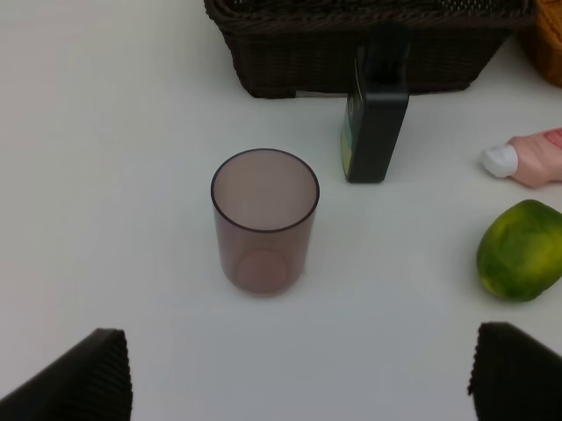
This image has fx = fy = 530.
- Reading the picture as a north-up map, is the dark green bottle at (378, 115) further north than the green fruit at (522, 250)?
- Yes
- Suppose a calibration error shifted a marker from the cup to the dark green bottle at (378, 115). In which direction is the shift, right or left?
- Right
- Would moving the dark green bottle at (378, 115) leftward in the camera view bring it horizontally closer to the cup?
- Yes
